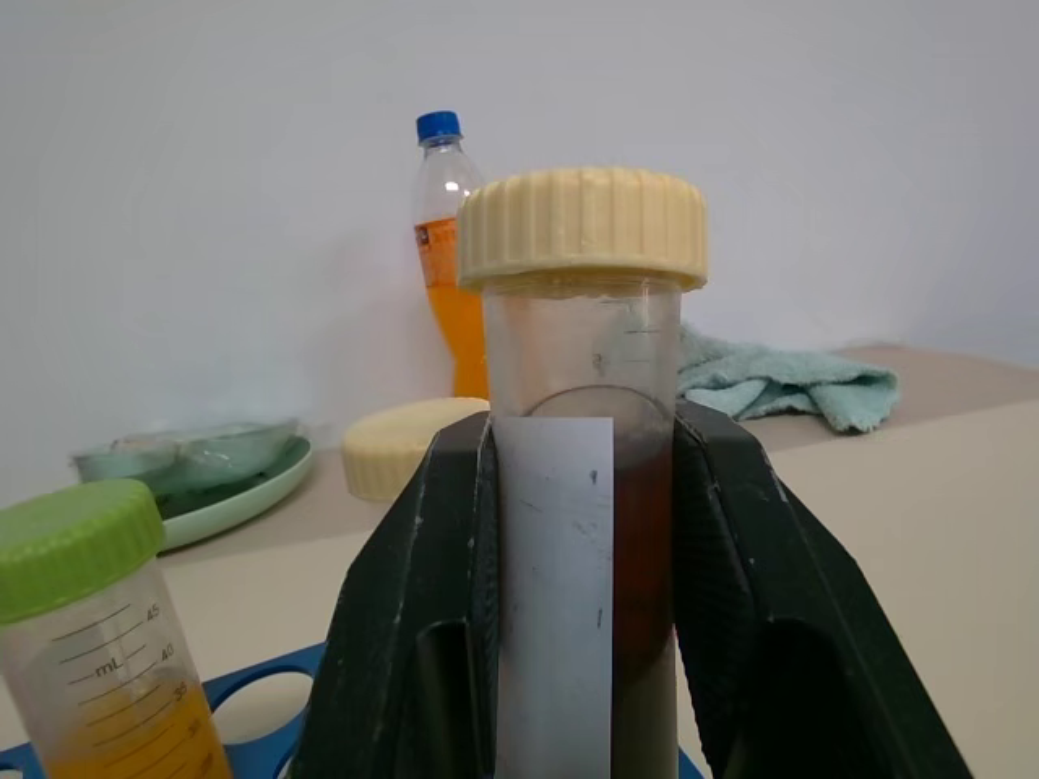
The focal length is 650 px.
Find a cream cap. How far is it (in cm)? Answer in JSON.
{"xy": [569, 218], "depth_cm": 7.0}
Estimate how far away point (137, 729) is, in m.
0.118
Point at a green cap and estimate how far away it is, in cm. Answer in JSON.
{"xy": [77, 539], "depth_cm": 10.8}
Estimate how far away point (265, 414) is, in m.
0.560
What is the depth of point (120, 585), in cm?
11.3
